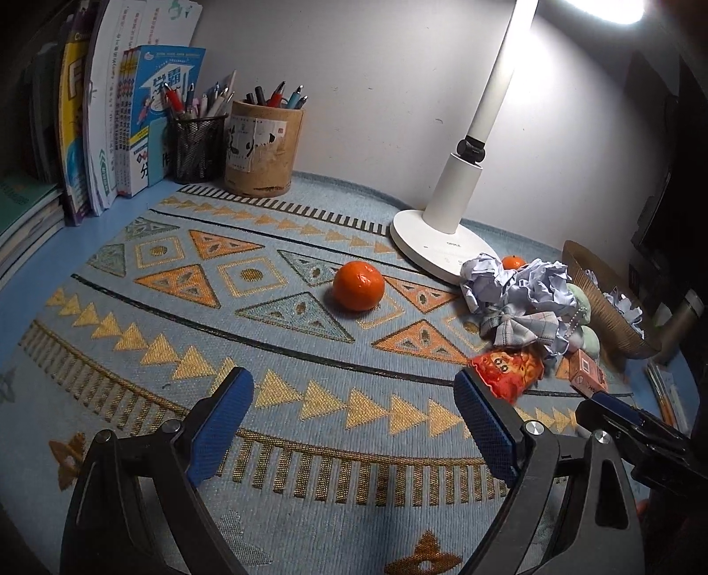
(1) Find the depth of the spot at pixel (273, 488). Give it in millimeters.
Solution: 105 millimeters
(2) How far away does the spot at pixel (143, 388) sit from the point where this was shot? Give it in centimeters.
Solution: 12 centimeters
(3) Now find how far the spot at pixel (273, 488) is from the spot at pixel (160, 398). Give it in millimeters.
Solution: 80 millimeters
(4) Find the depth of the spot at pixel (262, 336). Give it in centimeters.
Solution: 17 centimeters
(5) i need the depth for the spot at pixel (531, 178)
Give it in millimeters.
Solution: 338 millimeters
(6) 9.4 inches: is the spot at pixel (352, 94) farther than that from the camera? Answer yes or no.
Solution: Yes
